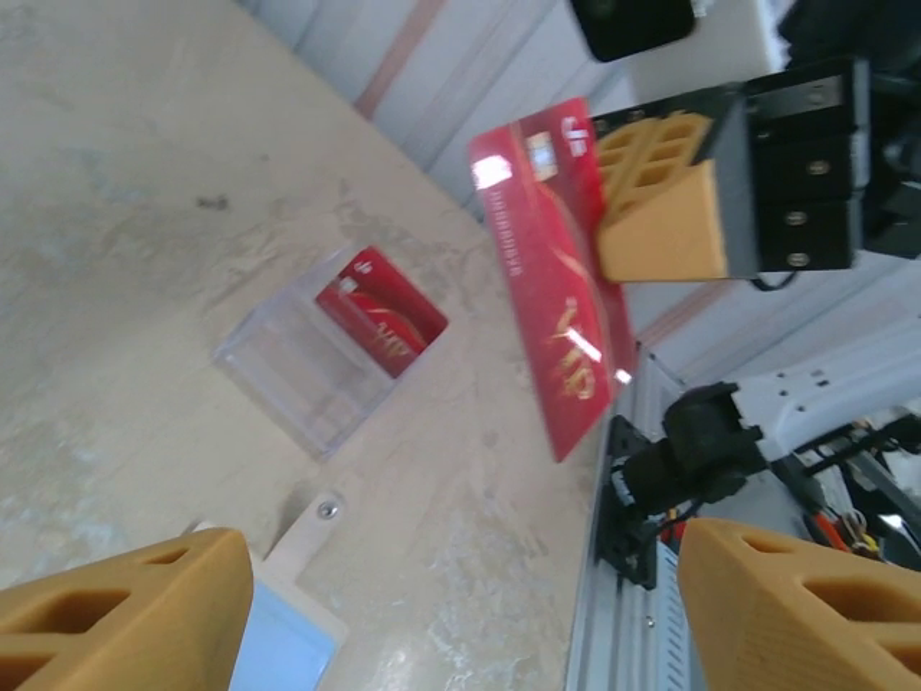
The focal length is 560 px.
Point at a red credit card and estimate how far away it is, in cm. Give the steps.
Location: (371, 301)
Endpoints: (342, 271), (422, 350)
Apparent size = √((422 − 342)² + (350 − 271)²) = 112 px
Real size ≈ 8.4 cm
Depth = focal length × real size ÷ apparent size = 560 × 8.4 ÷ 112 = 42.0 cm
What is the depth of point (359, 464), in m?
0.400
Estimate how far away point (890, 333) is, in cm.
44.8
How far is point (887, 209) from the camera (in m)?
0.262
